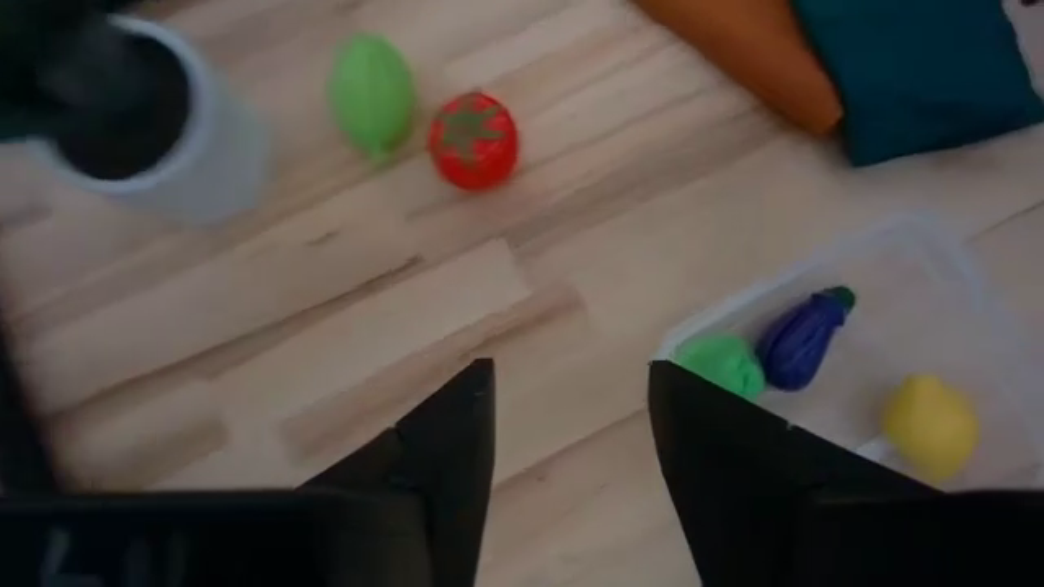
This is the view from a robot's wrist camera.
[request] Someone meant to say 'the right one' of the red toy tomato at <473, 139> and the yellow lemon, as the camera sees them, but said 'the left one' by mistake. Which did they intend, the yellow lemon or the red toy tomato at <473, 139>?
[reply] the yellow lemon
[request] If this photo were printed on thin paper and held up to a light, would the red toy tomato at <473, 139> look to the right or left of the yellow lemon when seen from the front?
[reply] left
